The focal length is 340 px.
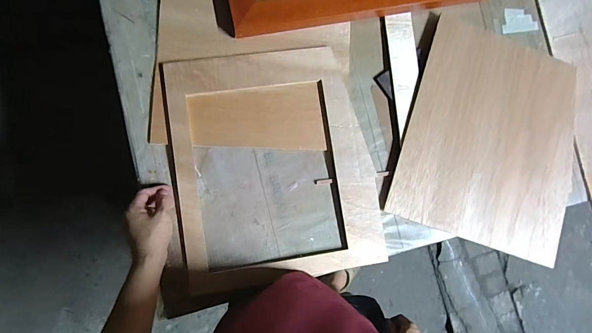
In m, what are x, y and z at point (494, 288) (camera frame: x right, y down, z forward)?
(0.838, 0.515, 1.433)

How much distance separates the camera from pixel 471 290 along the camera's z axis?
139.6 cm

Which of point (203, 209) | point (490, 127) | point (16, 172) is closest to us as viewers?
point (203, 209)

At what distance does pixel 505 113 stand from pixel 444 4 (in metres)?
0.243

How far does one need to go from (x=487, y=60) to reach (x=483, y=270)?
1.089m

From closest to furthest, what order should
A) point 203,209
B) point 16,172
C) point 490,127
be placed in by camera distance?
point 203,209, point 490,127, point 16,172

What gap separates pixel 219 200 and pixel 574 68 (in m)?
0.748

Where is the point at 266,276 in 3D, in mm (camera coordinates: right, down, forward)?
(-52, 194, 602)

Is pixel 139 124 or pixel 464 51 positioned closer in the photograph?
pixel 139 124

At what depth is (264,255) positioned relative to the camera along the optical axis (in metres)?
0.601

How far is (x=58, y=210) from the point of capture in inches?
53.64

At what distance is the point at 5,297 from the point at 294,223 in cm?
128.0

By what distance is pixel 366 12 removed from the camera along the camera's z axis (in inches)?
25.08

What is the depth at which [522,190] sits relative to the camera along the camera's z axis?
0.656 m

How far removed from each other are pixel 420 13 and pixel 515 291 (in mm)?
1340

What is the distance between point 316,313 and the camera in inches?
17.78

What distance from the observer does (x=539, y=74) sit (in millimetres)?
680

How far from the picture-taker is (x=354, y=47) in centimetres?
65.3

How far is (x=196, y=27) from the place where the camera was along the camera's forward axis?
0.621 metres

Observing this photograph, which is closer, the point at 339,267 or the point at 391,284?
the point at 339,267

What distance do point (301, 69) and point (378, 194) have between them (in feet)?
0.891

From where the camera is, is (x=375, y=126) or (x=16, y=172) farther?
(x=16, y=172)

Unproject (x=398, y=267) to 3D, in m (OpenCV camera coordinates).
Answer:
(0.424, 0.416, 1.399)
